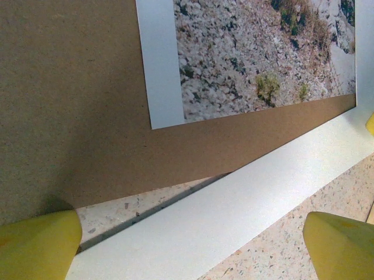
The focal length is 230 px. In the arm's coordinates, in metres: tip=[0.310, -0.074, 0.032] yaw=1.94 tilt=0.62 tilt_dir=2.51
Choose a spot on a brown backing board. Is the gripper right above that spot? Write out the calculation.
Brown backing board: at (76, 99)
Spot straight below the gripper: (168, 204)
Error right in the picture ≈ -0.038 m
Error up in the picture ≈ 0.050 m
Picture right, in the arm's axes = (cos(yaw), sin(yaw)) = (cos(1.94), sin(1.94)) = (-0.361, 0.933)
Picture up, in the arm's axes = (-sin(yaw), cos(yaw)) = (-0.933, -0.361)
Move = error right · picture right + error up · picture up = -0.038 · (-0.361, 0.933) + 0.050 · (-0.933, -0.361) = (-0.033, -0.054) m
New position = tip + move = (0.310, -0.074) + (-0.033, -0.054) = (0.277, -0.128) m
Distance to move = √((-0.033)² + (-0.054)²) = 0.063 m
Lined up (within 0.02 m)? 0.063 ≥ 0.02, so no
